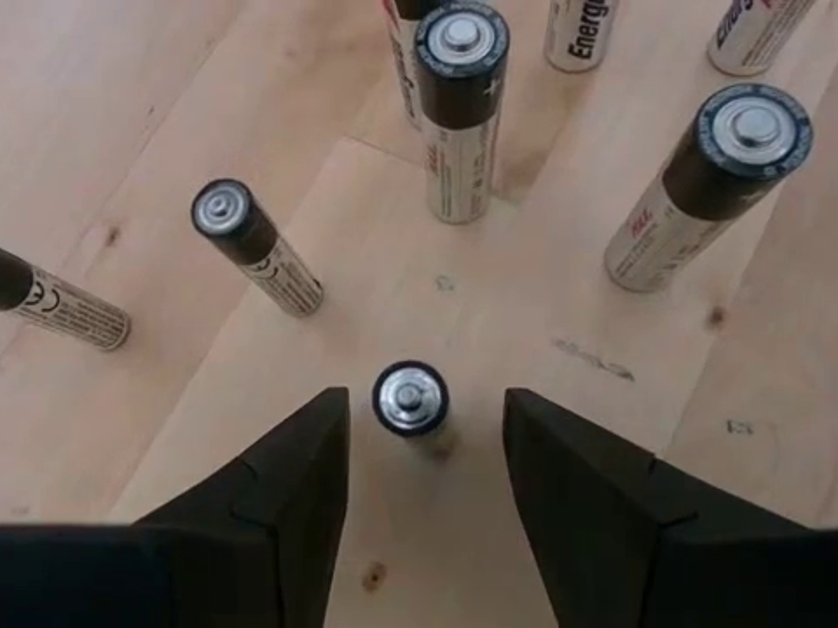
Prompt: tool tip to the dark battery @ (231, 220), in tool frame
Measure in cm.
Response: left: 3.3 cm, up: 4.0 cm and back: 0.9 cm

Prompt: I want to touch the silvery battery @ (465, 32). How should I move, in my own frame, in cm?
Response: right: 0.2 cm, up: 6.7 cm and back: 0.4 cm

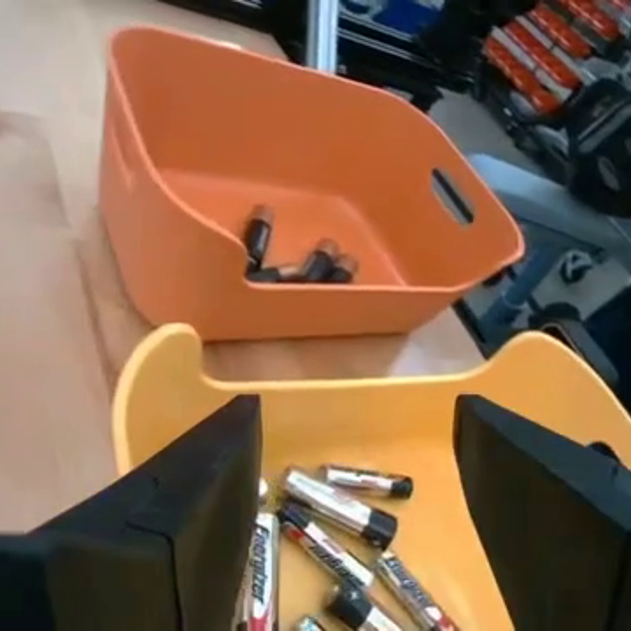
Prompt: tool tip to the orange bin @ (241, 132), in tool frame
Measure in cm.
Response: left: 5.1 cm, up: 4.6 cm and forward: 25.6 cm

Prompt: I want to touch the silver-and-black battery @ (388, 484). How should I move, in my own frame, in cm?
Response: right: 2.4 cm, down: 9.7 cm and forward: 11.3 cm

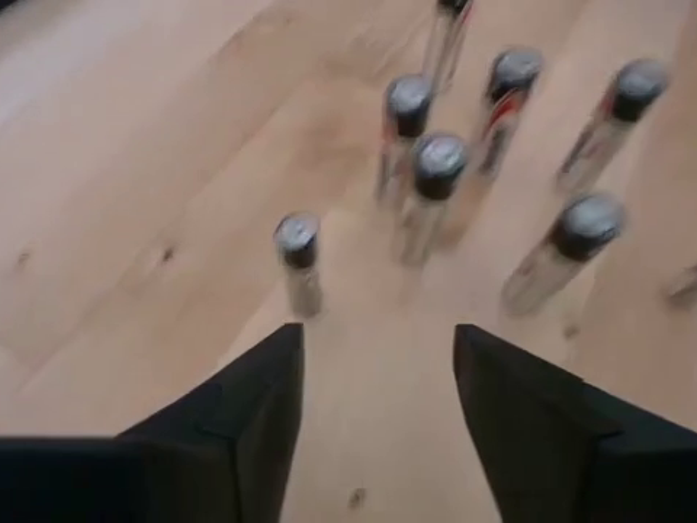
Prompt: tool tip to the silvery battery @ (639, 84), in tool frame
Measure in cm.
Response: right: 7.9 cm, up: 5.9 cm and forward: 5.4 cm

